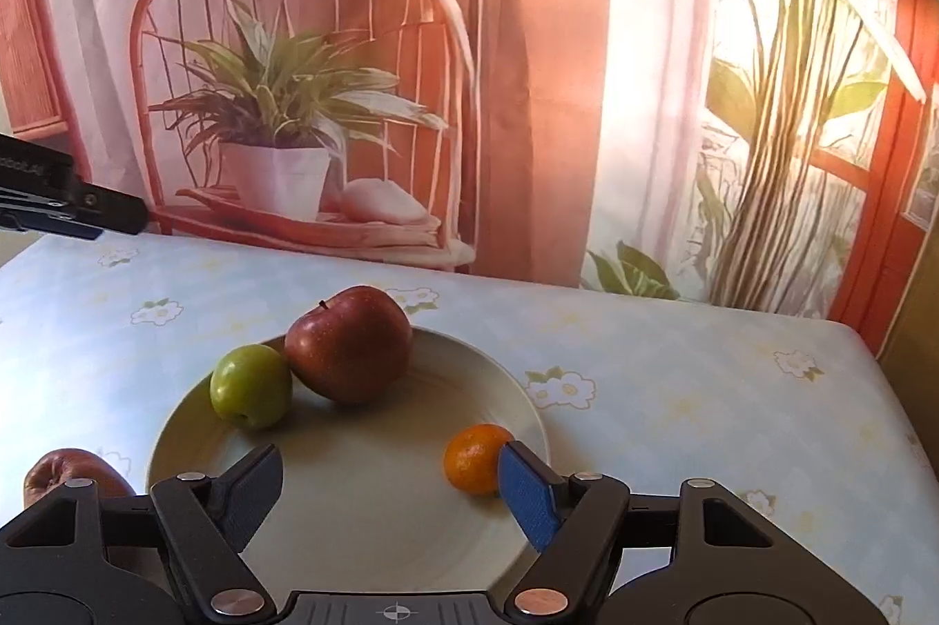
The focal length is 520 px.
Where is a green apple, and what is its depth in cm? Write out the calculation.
Pixel: (250, 379)
Edge pixels: (251, 344), (251, 429)
Apparent size = 429 − 344 = 85 px
True size ≈ 4.5 cm
Distance from the camera = focal length × true size / apparent size = 520 × 4.5 / 85 = 27.5 cm
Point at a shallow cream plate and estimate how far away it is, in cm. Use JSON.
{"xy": [366, 516], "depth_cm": 23.5}
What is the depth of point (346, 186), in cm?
50.7
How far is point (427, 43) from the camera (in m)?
0.395
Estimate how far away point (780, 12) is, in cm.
26.7
